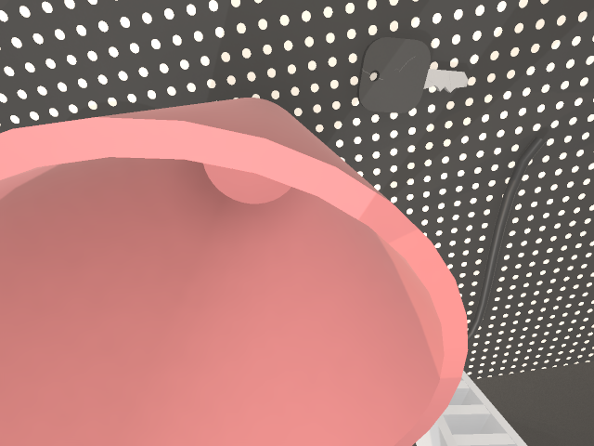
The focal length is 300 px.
Find the distance between the point at (575, 20) and the camera. I need it in centimetres. -> approximately 11.9 cm
how much deeper in the frame is the point at (340, 78) than the cup located at (213, 288)
I need it in centimetres. -> approximately 2.7 cm
Give the depth of the point at (416, 74) relative to the camera. I need it in centimetres. -> approximately 12.1 cm
Between the key located at (400, 75) and the cup located at (213, 288), how far is it? I need it in centimetres. -> approximately 10.9 cm
I'm wondering how far the point at (247, 412) is from the point at (435, 65). I need it in centimetres. -> approximately 14.0 cm
The key located at (400, 75) — depth? I need it in centimetres. -> approximately 12.1 cm
Estimate the camera's range to the point at (574, 384). I need it in centimetres. -> approximately 185.4 cm
